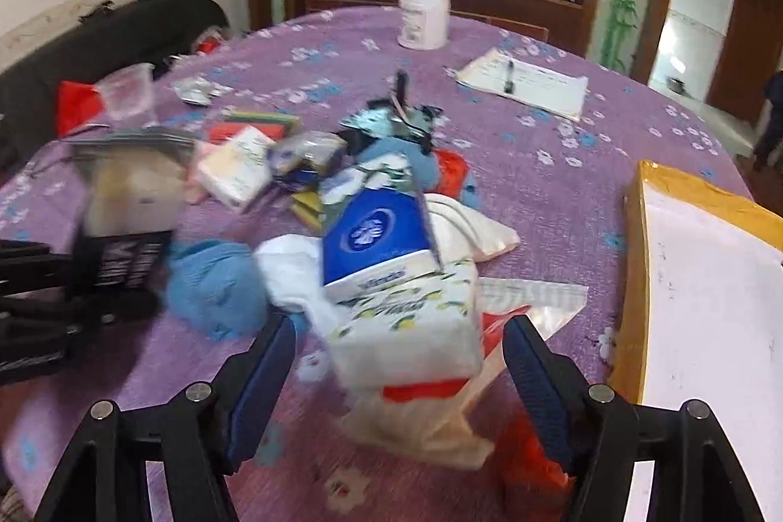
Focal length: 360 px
To reach the tissue pack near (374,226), does the blue towel near (214,288) need to go left or right, judging by the image?
right
Check this for me: is the tissue pack narrower than 3 centimetres? Yes or no?
No
